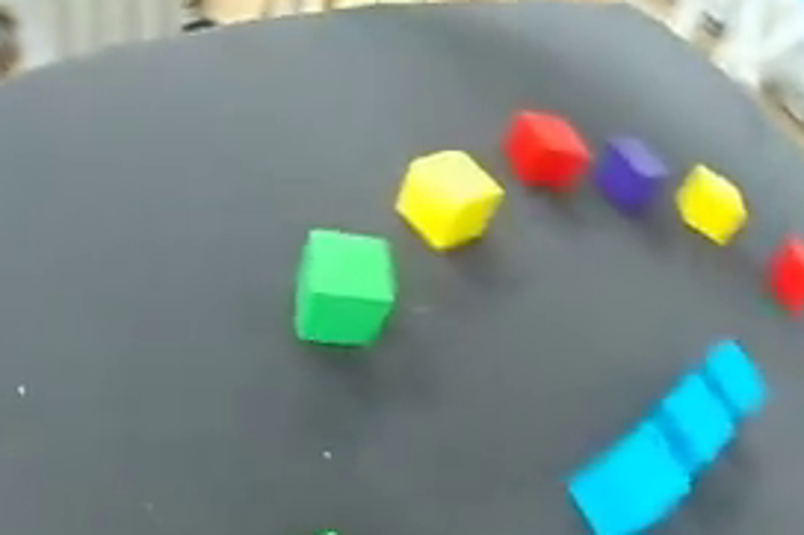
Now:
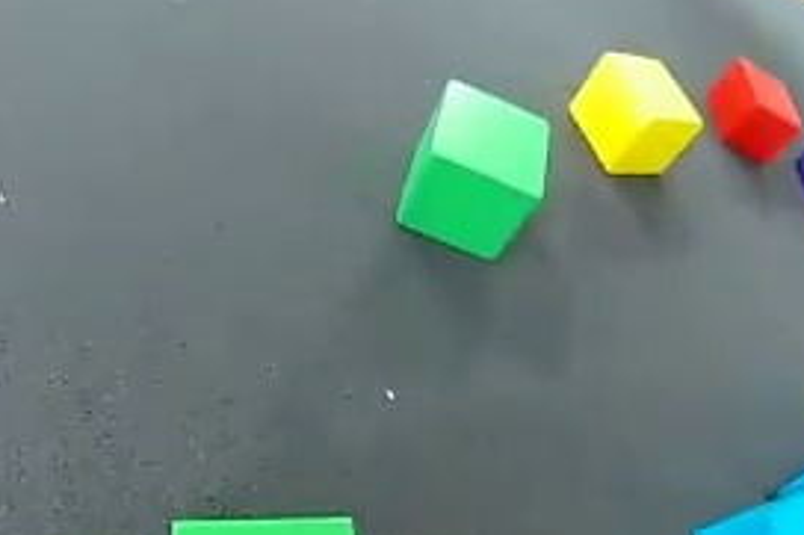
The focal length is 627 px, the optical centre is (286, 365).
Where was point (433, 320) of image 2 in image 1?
[340, 401]
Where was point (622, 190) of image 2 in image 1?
[454, 259]
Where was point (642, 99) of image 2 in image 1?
[452, 189]
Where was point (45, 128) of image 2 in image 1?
[25, 331]
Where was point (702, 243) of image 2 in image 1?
[521, 277]
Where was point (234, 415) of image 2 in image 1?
[232, 501]
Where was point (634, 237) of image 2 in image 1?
[472, 291]
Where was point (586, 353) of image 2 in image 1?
[451, 389]
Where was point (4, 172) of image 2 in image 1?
[7, 373]
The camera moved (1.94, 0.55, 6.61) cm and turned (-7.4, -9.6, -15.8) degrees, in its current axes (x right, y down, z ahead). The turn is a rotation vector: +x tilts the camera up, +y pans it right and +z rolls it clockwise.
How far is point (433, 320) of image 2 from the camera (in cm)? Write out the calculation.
In image 1: (340, 401)
Lens distortion: small
Without the rotation = (340, 401) rotated by (7.4, 9.6, 15.8) degrees = (446, 349)
Parallax in y = 349 - 320 = 29 px
Pixels from centre = 349 - 365 = -16 px
Depth = (focal length * move down - pixels from centre * move ahead) / parallax = (627 * 0.55 - (-16) * 6.61) / 29 = (344.85 - (-105.76)) / 29 = 450.61 / 29 = 15.5 cm
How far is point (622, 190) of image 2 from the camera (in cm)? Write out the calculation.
In image 1: (454, 259)
Lens distortion: too large to triangulate
Estimated depth ≈ 18.3 cm
